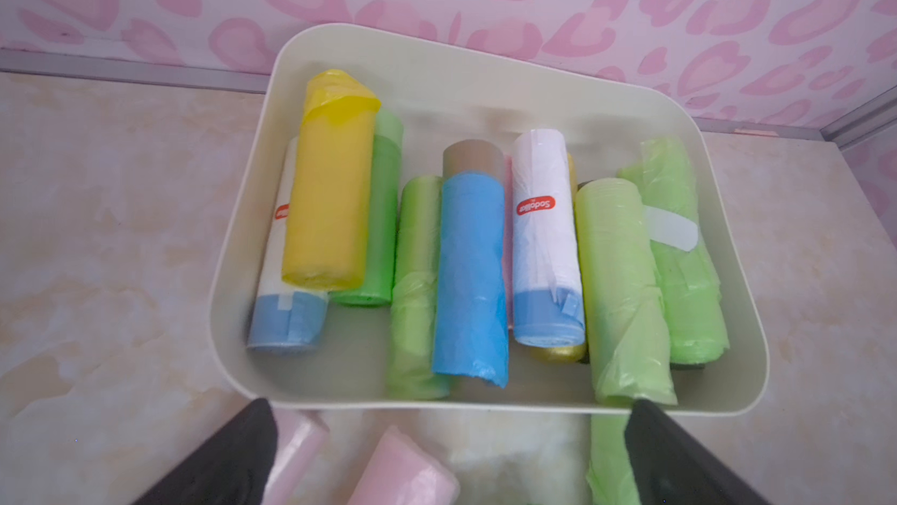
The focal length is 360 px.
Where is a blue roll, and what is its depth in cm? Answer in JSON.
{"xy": [470, 341], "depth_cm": 20.3}
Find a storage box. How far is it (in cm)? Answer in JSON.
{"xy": [456, 92], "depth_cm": 33.0}
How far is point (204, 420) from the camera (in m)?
0.228
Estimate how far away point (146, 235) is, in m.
0.262
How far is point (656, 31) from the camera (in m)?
0.355
